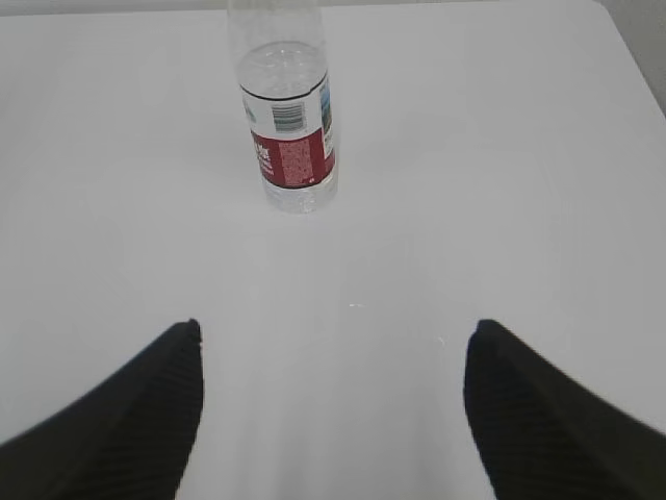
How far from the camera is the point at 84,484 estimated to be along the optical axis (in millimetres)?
67

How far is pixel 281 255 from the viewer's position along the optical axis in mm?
404

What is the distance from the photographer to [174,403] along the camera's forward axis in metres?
0.098

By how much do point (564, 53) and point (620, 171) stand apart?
0.170 meters

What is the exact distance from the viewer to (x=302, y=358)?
1.152ft

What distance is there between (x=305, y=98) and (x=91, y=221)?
22.6 centimetres

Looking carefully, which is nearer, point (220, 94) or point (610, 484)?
point (610, 484)

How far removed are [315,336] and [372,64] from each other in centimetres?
31.9

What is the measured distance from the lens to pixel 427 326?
0.361 meters

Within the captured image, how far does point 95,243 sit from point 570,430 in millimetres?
416

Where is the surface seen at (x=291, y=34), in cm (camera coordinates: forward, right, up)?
(30.8, -2.6, 11.8)

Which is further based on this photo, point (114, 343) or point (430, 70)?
point (430, 70)

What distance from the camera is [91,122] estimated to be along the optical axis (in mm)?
508

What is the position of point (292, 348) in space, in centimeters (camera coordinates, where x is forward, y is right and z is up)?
(35.6, -3.0, -8.2)

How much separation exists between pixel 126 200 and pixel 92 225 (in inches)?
1.36

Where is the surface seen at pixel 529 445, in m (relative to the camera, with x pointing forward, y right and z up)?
(0.086, 0.032, -0.036)

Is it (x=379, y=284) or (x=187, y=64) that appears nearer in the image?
(x=379, y=284)

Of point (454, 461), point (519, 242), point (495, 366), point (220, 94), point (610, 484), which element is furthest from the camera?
point (220, 94)

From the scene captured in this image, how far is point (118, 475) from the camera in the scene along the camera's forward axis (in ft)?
0.248

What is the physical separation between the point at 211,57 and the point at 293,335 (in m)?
0.350

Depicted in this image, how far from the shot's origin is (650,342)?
1.143 ft

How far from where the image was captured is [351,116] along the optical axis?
499 mm

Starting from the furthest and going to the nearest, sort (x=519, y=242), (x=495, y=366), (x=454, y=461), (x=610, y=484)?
(x=519, y=242)
(x=454, y=461)
(x=495, y=366)
(x=610, y=484)
